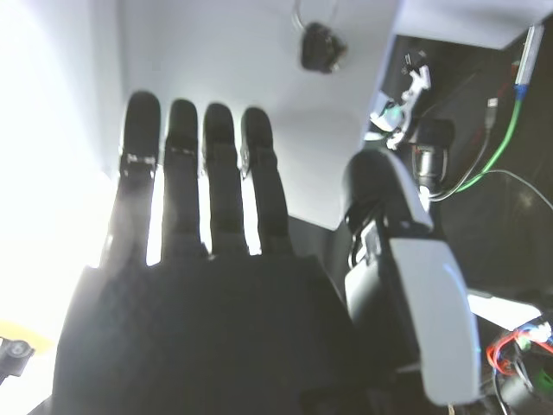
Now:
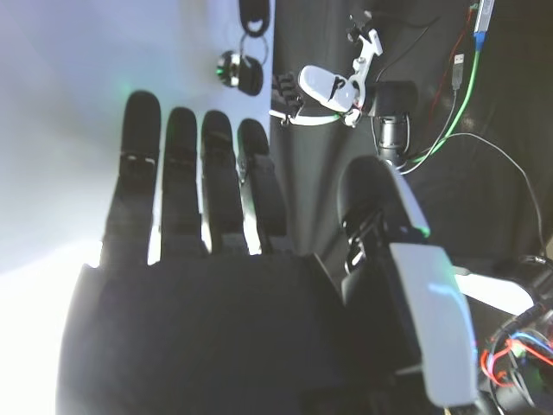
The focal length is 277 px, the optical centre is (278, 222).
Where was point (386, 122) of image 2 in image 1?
[425, 153]
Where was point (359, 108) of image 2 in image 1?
[402, 133]
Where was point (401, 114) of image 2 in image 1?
[439, 147]
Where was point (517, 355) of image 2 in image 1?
[521, 347]
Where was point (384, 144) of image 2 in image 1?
[422, 173]
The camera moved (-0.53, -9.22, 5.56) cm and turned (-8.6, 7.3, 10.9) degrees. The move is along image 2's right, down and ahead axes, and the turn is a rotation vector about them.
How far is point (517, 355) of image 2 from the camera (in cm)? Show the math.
In image 1: (521, 347)
Lens distortion: too large to triangulate
Estimated depth ≈ 25.9 cm
